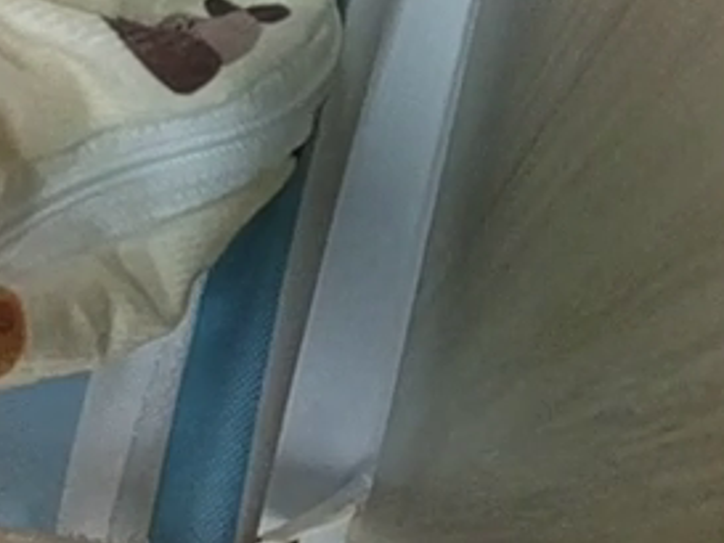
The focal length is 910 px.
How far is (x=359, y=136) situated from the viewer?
0.990ft

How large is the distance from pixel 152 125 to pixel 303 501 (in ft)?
0.595

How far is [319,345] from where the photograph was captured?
28.3cm

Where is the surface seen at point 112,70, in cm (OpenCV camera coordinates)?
(-3.1, -2.4, 10.7)

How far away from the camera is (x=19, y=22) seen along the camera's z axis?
10.2cm

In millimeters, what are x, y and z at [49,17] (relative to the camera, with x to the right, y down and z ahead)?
(-38, -30, 103)

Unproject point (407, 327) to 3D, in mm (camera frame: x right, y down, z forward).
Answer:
(14, 17, 283)

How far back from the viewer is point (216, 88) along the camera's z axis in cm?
11.4

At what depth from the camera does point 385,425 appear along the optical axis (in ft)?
0.898

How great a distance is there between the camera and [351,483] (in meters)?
0.271

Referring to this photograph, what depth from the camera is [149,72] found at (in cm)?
10.9

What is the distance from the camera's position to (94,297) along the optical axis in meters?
0.111

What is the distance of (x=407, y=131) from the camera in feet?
1.001
